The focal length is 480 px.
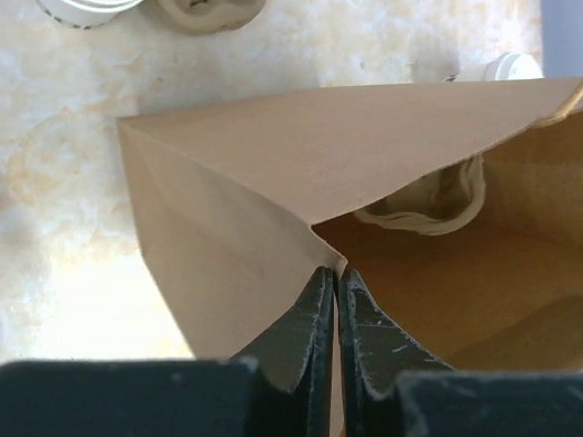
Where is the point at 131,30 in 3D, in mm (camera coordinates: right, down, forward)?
(-144, -171, 445)

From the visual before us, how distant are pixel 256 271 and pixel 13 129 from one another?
1.050 ft

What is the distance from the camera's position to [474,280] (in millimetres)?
301

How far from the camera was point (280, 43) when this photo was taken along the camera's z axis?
0.52 m

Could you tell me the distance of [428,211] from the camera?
372mm

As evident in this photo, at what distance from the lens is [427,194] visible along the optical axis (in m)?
0.37

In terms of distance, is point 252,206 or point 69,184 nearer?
point 252,206

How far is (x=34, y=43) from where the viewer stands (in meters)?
0.41

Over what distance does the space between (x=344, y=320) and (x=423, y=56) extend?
59.3 cm

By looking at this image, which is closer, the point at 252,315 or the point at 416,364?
the point at 416,364

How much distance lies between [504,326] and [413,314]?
52 millimetres

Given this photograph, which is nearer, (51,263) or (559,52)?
(51,263)

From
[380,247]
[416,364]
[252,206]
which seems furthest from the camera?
[380,247]

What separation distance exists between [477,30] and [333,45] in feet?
0.84

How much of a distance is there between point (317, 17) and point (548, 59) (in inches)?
19.68

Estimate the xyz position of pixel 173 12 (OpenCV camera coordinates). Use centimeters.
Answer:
(-9.4, -16.6, 39.0)

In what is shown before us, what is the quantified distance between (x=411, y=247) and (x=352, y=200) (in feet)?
0.76

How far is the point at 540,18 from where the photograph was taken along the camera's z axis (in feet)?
2.40

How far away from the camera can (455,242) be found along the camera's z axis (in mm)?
352

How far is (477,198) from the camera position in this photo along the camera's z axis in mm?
346

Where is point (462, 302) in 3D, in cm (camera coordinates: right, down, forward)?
(10.5, 5.2, 28.4)

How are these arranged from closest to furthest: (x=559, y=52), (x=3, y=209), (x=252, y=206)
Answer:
(x=252, y=206) < (x=3, y=209) < (x=559, y=52)

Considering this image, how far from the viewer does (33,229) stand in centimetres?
42.3
